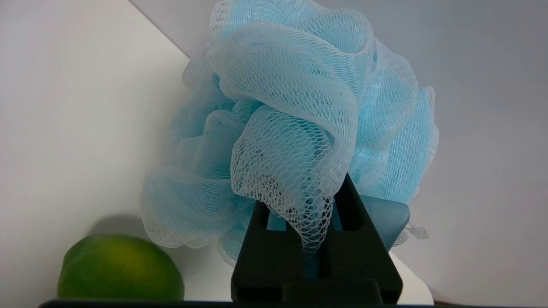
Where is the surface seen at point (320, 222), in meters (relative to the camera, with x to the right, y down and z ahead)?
(0.014, 0.020, 0.085)

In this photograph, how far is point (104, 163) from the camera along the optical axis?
0.25m

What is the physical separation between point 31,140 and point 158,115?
10.6 centimetres

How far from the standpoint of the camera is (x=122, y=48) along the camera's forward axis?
0.30 meters

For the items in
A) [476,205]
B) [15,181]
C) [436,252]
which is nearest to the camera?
[15,181]

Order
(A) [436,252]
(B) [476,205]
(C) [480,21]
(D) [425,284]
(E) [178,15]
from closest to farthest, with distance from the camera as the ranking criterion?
(C) [480,21] → (B) [476,205] → (E) [178,15] → (A) [436,252] → (D) [425,284]

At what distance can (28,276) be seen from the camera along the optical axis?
0.666 feet

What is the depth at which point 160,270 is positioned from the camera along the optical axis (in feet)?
0.61

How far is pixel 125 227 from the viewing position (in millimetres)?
242

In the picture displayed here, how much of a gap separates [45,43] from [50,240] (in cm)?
18.7

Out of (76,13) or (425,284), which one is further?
(425,284)

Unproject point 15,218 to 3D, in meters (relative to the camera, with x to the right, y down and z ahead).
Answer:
(-0.199, 0.047, 0.211)

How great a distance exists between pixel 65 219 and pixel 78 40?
18.0 cm

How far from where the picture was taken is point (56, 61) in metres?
0.26

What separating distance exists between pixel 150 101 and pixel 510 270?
41.3cm

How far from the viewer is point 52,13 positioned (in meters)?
0.28

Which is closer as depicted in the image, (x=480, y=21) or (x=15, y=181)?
(x=480, y=21)

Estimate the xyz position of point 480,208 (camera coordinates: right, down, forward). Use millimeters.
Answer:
(186, 47, 252)

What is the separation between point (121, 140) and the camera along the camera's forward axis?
266mm

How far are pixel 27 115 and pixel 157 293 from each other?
0.638ft

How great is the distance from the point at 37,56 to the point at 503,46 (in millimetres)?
369

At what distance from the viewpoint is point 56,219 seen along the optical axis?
0.22 meters

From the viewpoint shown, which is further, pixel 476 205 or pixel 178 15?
pixel 178 15
